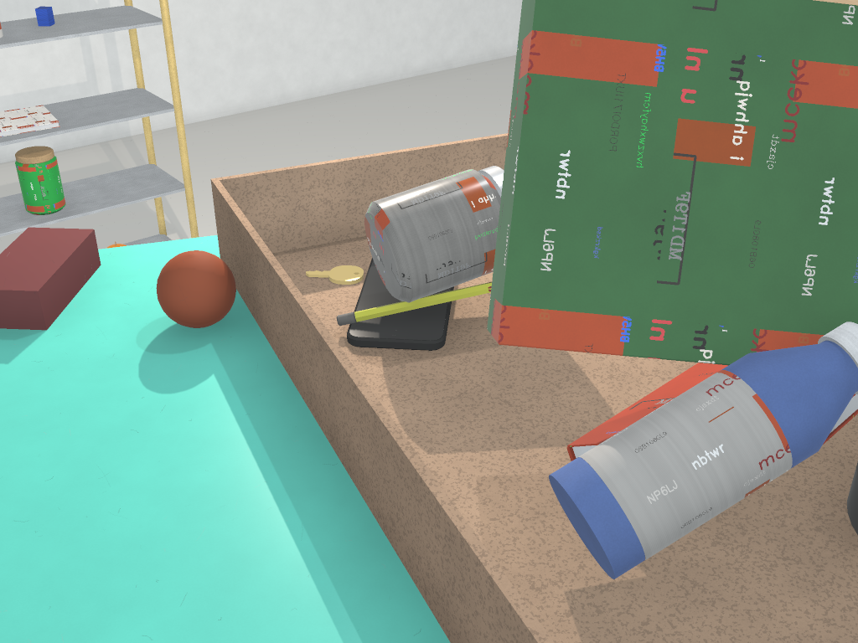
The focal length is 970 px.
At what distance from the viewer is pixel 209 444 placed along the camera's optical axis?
592mm

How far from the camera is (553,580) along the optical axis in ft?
1.600

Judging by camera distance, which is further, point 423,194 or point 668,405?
point 423,194

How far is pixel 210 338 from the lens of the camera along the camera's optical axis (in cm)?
70.2

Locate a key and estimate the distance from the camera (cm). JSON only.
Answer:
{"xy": [340, 275], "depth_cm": 77.7}

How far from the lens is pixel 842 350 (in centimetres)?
41.9

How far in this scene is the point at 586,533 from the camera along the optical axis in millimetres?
414

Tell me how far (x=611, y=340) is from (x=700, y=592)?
13.5 cm

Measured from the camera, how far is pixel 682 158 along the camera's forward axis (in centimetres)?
50.4

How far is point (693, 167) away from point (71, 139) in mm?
2946

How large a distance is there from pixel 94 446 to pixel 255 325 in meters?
0.167

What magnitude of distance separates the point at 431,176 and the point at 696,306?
383 millimetres

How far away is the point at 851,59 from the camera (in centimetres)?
50.2

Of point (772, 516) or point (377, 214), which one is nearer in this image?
point (772, 516)

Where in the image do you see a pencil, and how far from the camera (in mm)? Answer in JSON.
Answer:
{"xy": [414, 304], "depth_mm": 693}

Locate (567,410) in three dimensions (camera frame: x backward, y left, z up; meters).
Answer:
(-0.617, -0.089, -0.057)

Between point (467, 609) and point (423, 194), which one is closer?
point (467, 609)

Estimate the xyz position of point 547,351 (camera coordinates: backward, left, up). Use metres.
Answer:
(-0.681, -0.083, -0.021)

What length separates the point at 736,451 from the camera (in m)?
0.397
